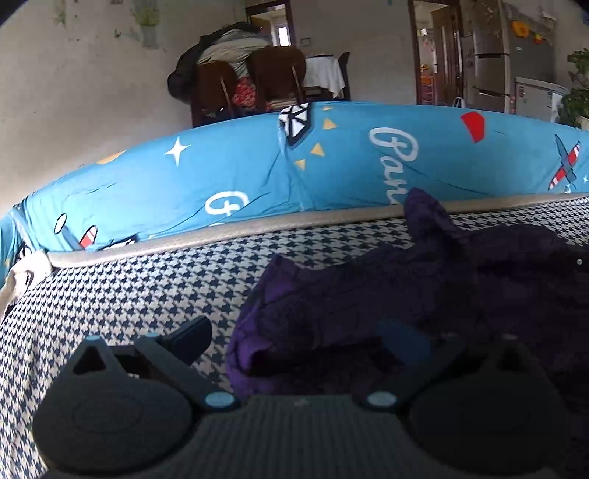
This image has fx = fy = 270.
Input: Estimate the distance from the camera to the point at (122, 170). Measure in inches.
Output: 16.2 in
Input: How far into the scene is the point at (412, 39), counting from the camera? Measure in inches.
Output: 109.8 in
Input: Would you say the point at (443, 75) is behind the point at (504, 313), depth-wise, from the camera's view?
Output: Yes
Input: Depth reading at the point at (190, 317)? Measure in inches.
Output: 12.0 in
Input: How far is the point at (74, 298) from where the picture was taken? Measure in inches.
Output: 13.6 in
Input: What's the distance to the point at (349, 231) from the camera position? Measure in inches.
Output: 15.5 in
